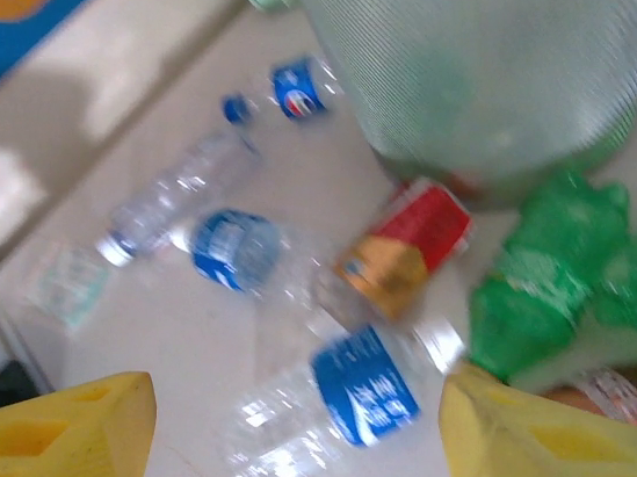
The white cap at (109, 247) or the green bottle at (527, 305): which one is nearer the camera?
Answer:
green bottle
